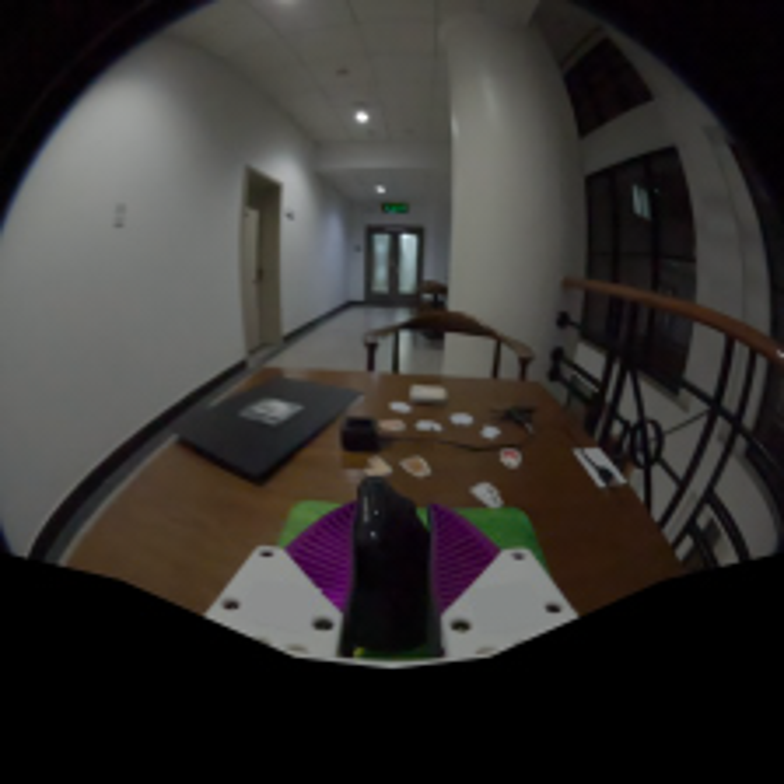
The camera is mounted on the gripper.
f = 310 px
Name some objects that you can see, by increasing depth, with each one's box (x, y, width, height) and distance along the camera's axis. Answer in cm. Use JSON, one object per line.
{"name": "small paper sticker", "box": [364, 455, 28, 21], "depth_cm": 38.8}
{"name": "small paper sticker", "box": [399, 455, 31, 25], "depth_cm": 39.0}
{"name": "small paper sticker", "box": [500, 448, 22, 21], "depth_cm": 41.3}
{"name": "black laptop", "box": [178, 378, 182, 102], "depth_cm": 42.5}
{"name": "wooden chair", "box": [364, 312, 172, 70], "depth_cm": 130.5}

